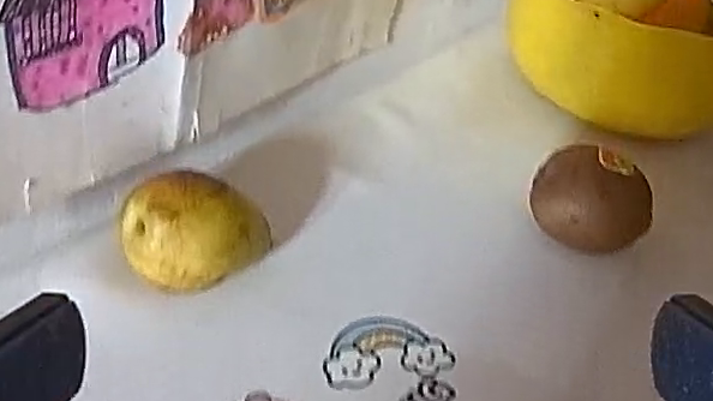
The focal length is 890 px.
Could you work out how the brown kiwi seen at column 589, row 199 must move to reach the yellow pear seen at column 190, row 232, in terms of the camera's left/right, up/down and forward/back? 18.2 cm left, 0.2 cm down, 8.2 cm back
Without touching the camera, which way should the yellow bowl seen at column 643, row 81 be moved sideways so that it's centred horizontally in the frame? Left
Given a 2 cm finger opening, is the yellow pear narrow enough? No
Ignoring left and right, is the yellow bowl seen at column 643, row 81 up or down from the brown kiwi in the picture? Up
